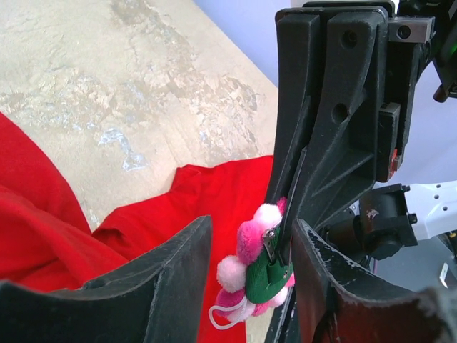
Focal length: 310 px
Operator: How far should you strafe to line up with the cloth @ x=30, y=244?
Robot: From here, 170 millimeters left.
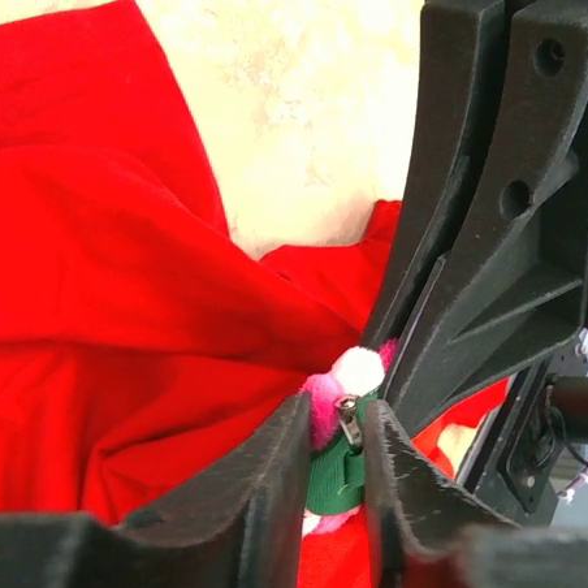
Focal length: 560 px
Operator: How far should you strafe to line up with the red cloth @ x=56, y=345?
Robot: From here, 111 millimeters left.
